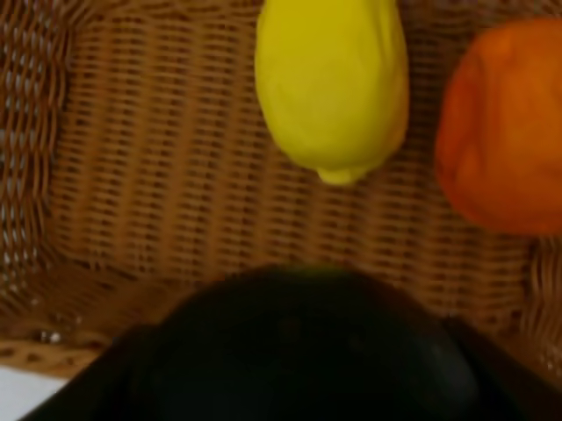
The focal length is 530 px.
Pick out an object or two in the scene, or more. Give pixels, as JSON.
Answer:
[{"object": "dark mangosteen", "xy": [299, 352]}, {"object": "orange", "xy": [500, 132]}, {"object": "yellow lemon", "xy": [333, 83]}]

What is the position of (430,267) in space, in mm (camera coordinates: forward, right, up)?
(255, 73, -25)

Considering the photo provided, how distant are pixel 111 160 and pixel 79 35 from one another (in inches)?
2.93

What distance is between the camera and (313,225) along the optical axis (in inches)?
10.52

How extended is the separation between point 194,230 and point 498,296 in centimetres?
15.3

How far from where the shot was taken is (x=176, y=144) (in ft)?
0.94

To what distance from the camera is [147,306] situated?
0.25 metres

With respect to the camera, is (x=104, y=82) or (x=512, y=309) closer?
(x=512, y=309)

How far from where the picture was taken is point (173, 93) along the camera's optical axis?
0.949 feet

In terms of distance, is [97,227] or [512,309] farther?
[97,227]

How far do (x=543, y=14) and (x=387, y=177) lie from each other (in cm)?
10.2

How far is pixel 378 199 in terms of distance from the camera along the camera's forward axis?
0.26m

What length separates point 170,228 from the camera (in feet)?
0.93

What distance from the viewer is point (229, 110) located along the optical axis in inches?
11.08

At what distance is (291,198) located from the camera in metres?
0.27

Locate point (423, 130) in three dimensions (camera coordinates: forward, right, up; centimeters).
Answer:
(26.1, 7.1, 4.1)

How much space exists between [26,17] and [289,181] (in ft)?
0.52
